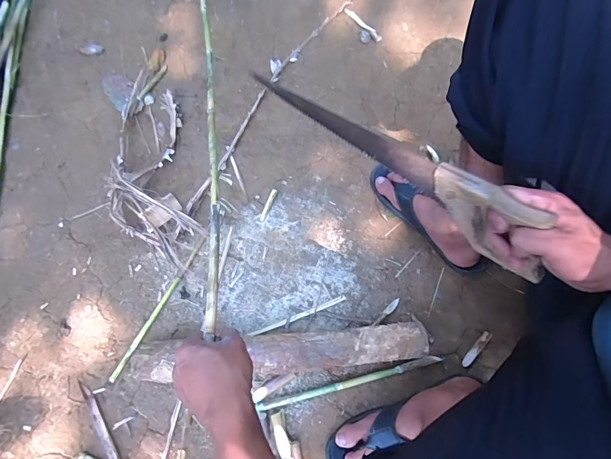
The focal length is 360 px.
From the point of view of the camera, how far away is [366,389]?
631 millimetres

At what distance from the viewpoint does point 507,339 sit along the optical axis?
63.6 centimetres

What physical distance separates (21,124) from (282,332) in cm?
77.5

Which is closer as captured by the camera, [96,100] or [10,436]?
[10,436]

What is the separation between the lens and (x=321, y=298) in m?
0.68

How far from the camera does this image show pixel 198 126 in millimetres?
832

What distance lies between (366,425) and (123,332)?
1.540 feet

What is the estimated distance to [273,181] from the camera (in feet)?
2.51

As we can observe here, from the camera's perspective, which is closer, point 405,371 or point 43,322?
point 405,371

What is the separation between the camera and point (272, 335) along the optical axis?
0.62 meters

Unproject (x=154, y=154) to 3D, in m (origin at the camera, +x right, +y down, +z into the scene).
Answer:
(-0.341, -0.170, 0.813)

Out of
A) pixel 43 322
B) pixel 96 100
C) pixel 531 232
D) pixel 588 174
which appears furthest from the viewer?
pixel 96 100

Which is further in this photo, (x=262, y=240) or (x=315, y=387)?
(x=262, y=240)

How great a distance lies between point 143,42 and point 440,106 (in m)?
0.75

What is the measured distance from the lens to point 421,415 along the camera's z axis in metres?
0.53

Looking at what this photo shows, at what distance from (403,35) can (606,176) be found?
0.66m

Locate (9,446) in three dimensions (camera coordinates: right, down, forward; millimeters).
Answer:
(-516, 378, 629)

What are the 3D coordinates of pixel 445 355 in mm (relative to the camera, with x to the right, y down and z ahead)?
(248, 223, 638)

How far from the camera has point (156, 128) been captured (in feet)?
2.74

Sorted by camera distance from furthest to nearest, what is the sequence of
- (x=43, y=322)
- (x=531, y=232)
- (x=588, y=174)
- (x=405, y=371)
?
(x=43, y=322) → (x=405, y=371) → (x=588, y=174) → (x=531, y=232)

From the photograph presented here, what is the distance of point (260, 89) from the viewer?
846 millimetres

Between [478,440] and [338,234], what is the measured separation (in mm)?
423

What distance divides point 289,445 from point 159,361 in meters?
0.26
